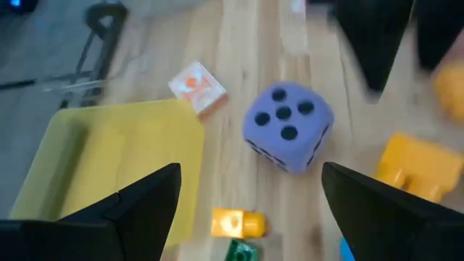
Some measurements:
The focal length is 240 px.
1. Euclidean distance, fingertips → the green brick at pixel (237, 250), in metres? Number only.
0.188
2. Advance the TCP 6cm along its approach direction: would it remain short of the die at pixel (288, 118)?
Yes
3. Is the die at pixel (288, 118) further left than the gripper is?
No
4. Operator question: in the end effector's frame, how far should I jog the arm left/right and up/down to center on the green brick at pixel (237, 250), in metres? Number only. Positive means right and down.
-0.006, 0.157
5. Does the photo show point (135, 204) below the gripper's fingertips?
Yes
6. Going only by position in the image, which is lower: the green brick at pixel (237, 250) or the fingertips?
The green brick at pixel (237, 250)
